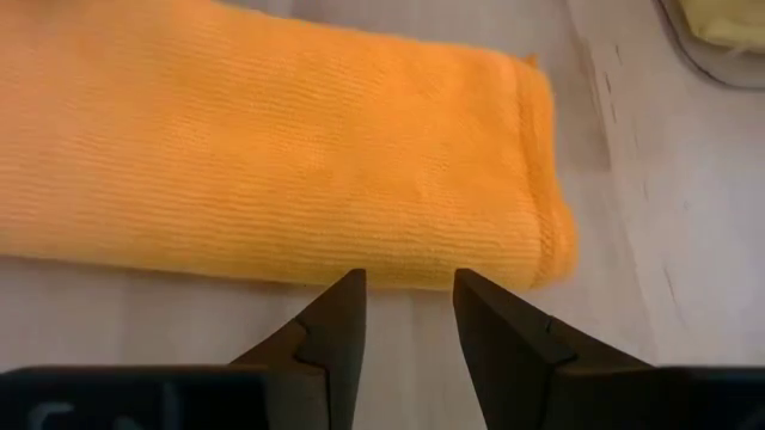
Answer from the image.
**I want to point straight at the orange towel at (240, 143). In my camera view, up or down?
A: up
B: down**
A

**To center the gripper on the orange towel at (240, 143), go left or right?
A: left
B: right**
A

**Determine the axial distance between the fingertips and the orange towel at (240, 143).
A: 0.4 in
B: 0.8 in**
B

